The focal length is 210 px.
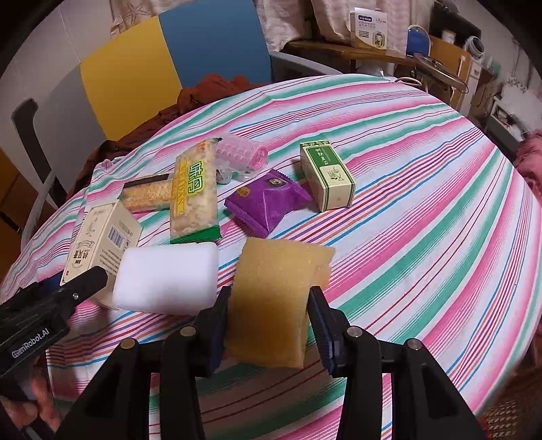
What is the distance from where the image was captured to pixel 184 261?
0.153 m

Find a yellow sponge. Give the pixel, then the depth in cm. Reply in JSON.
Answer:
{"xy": [274, 301], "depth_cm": 10.5}

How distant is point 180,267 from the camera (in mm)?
150

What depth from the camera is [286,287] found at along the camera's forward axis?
0.108m

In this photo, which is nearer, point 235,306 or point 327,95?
point 235,306

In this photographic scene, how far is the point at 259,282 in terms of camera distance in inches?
4.41

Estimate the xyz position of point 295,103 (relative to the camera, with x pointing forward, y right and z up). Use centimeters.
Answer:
(28.8, 4.2, 21.9)

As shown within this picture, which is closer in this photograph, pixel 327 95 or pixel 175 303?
pixel 175 303

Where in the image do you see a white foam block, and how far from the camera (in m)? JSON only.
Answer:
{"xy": [166, 276], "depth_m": 0.147}

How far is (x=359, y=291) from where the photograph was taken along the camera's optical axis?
14.1 cm

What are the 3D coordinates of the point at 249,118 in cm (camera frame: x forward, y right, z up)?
(27.9, -3.1, 18.0)

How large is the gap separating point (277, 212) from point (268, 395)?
0.139 metres

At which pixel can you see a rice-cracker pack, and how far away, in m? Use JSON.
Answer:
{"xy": [194, 196], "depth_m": 0.172}

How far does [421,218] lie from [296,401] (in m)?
0.192

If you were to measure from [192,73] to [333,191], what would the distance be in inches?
31.28

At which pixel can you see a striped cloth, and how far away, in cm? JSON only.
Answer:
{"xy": [423, 210], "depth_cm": 16.9}

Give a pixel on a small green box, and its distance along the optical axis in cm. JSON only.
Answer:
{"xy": [327, 176], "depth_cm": 16.6}

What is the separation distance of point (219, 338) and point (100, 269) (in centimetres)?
12.7

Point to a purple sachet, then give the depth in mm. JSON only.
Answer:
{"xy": [266, 203], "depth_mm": 163}

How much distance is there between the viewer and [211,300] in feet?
0.460

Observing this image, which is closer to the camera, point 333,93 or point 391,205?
point 391,205

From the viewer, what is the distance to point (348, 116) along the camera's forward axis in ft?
0.861

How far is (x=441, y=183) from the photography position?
0.603 ft
